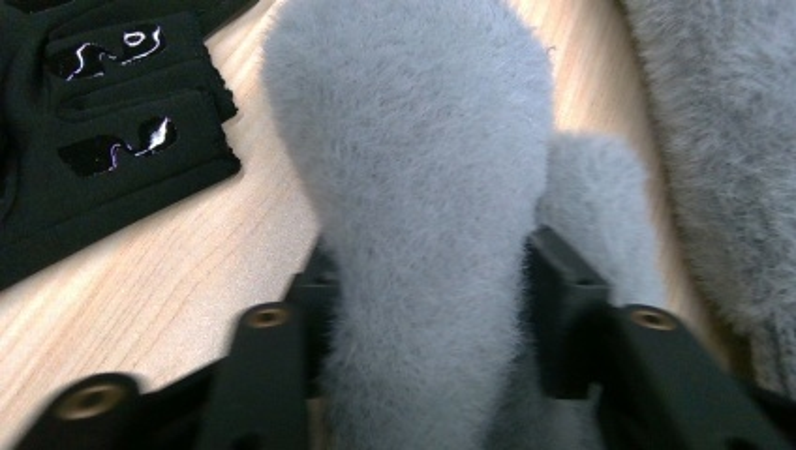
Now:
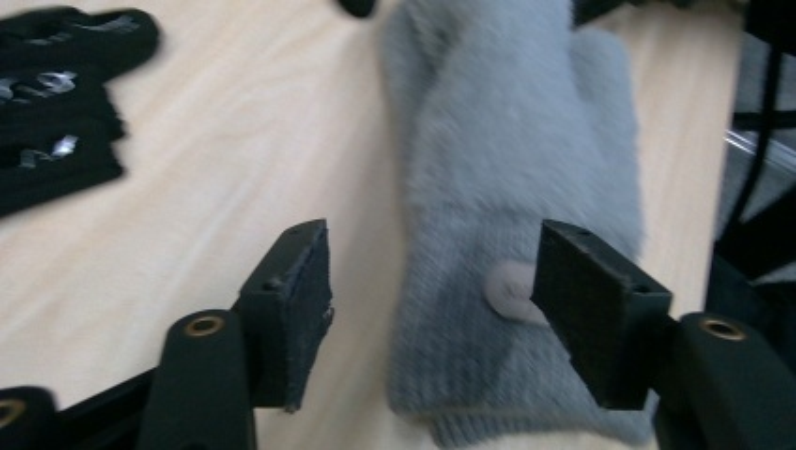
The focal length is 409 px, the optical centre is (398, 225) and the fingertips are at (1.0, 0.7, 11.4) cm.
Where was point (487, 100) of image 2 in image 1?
out of view
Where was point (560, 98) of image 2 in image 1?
out of view
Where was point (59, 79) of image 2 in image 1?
[143, 38]
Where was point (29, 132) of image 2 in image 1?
[112, 118]
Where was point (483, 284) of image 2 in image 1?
out of view
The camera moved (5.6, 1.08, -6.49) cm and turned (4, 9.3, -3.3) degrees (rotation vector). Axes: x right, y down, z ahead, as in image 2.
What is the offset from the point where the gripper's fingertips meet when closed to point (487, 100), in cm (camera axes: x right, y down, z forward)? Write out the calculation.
Match in image 1: out of view, so can't triangulate
Depth by eye ≈ 17.3 cm
Right of the camera = (x − centre x) × depth / focal length = (487 − 398) × 17.3 / 409 = 3.8 cm
Down from the camera = (y − centre y) × depth / focal length = (100 − 225) × 17.3 / 409 = -5.3 cm
Offset = (right, down, depth) − fingertips = (3.8, -5.3, 17.3) − (1.0, 0.7, 11.4) = (2.8, -6.0, 5.9) cm
Between the fingers? no
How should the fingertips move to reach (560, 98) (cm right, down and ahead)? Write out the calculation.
Match in image 1: out of view, so can't triangulate
Depth by eye ≈ 18.1 cm
Right of the camera = (x − centre x) × depth / focal length = (560 − 398) × 18.1 / 409 = 7.2 cm
Down from the camera = (y − centre y) × depth / focal length = (98 − 225) × 18.1 / 409 = -5.6 cm
Offset = (right, down, depth) − fingertips = (7.2, -5.6, 18.1) − (1.0, 0.7, 11.4) = (6.2, -6.3, 6.7) cm
Between the fingers? no
